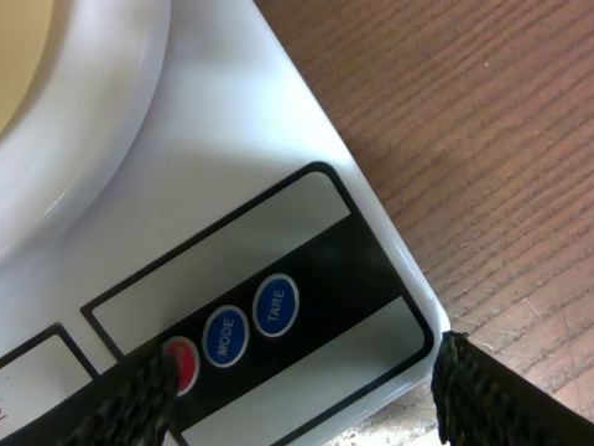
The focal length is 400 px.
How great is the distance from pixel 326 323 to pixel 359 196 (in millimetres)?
32

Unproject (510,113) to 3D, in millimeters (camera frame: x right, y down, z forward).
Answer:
(62, -32, 115)

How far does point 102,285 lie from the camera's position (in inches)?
3.72

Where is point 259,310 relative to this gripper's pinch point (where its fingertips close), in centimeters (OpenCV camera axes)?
(-1.0, -1.3, 0.1)

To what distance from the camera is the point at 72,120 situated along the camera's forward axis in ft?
0.264

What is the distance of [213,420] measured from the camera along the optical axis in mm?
98

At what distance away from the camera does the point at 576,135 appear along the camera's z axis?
0.376 ft

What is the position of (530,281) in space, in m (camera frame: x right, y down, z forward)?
(0.067, 0.017, 0.114)

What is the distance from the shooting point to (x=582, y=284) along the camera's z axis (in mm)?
114

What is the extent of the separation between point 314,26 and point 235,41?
0.108 ft

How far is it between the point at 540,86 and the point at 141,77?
0.356 ft

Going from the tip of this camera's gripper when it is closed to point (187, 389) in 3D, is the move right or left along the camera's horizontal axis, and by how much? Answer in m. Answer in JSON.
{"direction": "left", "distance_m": 0.027}

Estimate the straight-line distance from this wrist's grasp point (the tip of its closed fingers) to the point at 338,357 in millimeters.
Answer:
10

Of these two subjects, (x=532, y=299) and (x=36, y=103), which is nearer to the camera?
(x=36, y=103)

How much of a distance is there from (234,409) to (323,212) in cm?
5.3

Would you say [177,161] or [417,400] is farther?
[417,400]

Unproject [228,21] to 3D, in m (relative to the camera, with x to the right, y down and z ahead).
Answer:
(-0.016, -0.047, 0.094)

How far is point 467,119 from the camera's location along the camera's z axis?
4.54 inches

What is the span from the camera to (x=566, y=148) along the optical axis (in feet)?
0.376

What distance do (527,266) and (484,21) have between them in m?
0.073

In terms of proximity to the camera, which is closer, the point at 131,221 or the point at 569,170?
the point at 131,221

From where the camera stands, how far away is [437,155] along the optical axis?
0.115 meters

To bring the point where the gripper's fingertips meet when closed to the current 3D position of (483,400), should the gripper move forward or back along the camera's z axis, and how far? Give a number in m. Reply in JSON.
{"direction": "back", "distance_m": 0.022}

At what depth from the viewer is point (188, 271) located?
0.095 meters
